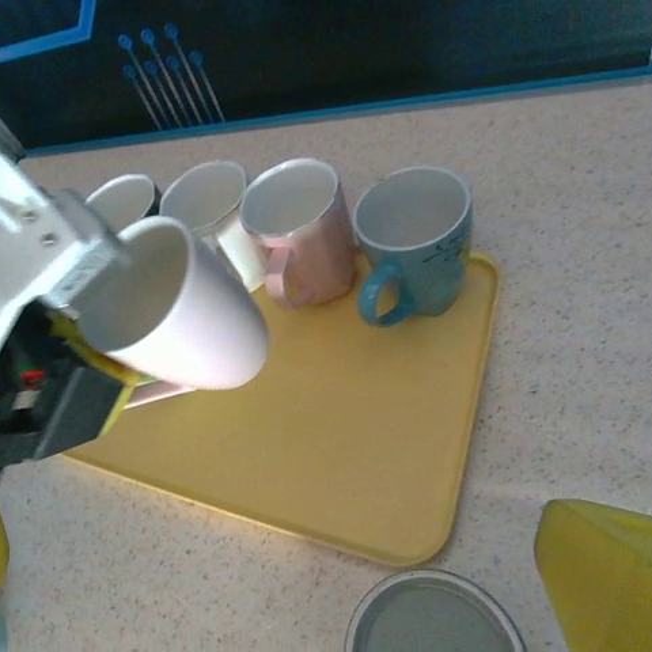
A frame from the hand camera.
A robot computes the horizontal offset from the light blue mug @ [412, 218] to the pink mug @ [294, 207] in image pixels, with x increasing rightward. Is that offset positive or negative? negative
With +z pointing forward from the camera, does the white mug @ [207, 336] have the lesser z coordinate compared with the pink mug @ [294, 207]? yes
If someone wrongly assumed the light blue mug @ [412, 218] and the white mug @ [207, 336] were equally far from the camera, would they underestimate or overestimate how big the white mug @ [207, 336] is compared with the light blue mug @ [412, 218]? overestimate
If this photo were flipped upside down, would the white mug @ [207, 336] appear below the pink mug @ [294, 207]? no
